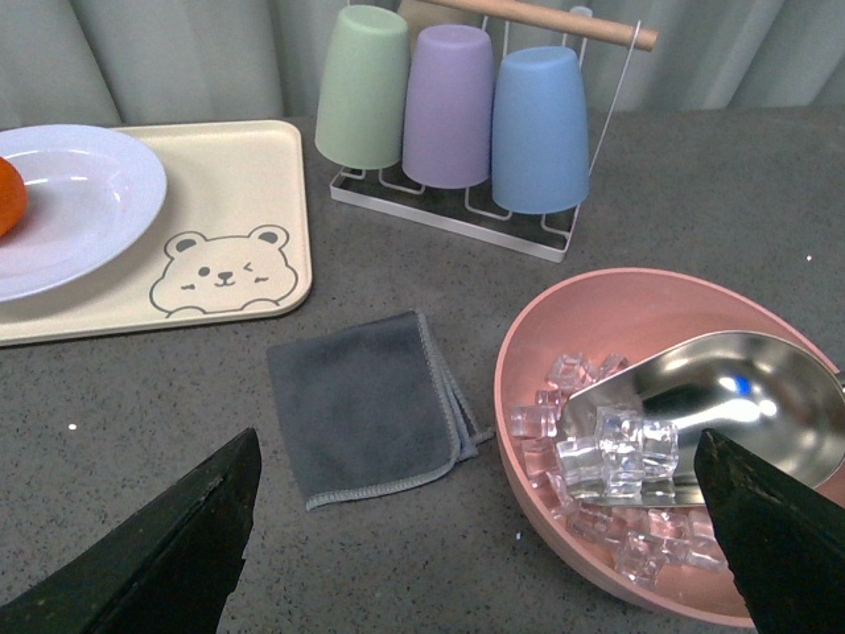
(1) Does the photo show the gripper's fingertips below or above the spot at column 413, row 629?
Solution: above
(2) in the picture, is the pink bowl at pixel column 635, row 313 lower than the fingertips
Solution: no
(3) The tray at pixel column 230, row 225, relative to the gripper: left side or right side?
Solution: left
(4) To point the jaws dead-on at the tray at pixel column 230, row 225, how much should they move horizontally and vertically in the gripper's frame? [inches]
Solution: left 7.2 inches, then down 3.6 inches
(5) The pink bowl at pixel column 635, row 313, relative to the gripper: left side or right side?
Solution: right
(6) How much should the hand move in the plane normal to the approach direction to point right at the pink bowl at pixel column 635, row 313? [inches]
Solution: right 5.2 inches, then down 3.9 inches
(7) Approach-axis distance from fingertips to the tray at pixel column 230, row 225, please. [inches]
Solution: ~14.9 inches
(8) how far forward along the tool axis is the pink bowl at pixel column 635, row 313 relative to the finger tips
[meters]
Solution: ~0.228 meters
